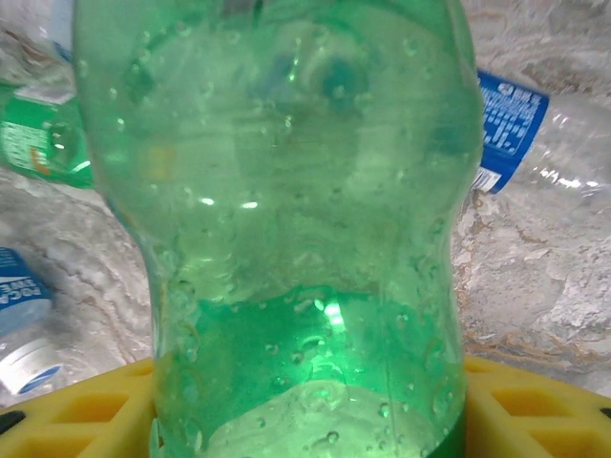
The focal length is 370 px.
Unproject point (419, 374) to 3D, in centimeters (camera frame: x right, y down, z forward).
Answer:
(1.5, 1.9, 4.9)

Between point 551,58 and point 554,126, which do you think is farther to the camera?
point 551,58

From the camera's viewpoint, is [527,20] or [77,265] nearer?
[527,20]

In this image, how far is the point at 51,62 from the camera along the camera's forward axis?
278 mm

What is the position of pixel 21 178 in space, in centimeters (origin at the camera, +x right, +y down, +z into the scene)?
(-21.6, -3.8, 28.0)

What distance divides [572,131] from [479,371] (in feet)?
0.479

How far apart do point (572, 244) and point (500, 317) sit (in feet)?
0.198

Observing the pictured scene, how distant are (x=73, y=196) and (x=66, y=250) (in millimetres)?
41

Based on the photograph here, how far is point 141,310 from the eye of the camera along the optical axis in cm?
26.4

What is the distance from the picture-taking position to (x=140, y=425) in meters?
0.065

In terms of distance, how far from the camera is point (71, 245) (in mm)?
272

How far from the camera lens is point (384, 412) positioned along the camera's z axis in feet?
0.143

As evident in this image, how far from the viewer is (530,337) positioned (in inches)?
8.81

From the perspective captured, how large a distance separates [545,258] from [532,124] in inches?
3.68

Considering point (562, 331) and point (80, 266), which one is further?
point (80, 266)

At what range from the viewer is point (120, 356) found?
265mm

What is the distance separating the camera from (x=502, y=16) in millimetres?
230
